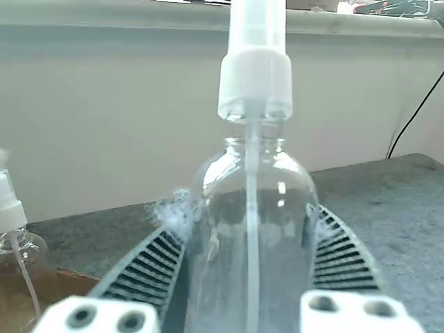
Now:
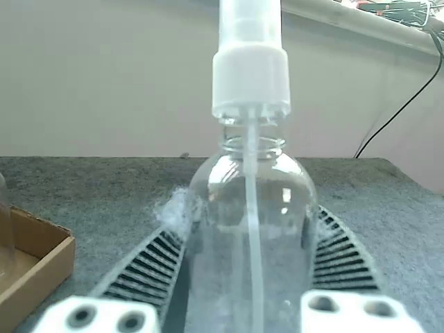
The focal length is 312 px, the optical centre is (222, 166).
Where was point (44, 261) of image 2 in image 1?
hidden
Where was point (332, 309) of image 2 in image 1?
on the gripper
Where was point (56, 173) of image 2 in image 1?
[94, 227]
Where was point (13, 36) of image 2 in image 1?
[38, 110]
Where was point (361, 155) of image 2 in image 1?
[392, 154]
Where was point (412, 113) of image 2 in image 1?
[438, 101]
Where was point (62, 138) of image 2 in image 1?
[95, 193]
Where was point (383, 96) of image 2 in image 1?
[403, 91]
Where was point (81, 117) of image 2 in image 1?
[109, 171]
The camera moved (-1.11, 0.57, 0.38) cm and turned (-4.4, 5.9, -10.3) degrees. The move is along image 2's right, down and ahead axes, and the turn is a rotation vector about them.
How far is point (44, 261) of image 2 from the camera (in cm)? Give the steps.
Same point in image 1: hidden, so can't triangulate
Estimated depth ≈ 22.3 cm
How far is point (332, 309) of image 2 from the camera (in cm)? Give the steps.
Same point in image 1: it moves with the camera, so can't triangulate
Estimated depth ≈ 7.3 cm
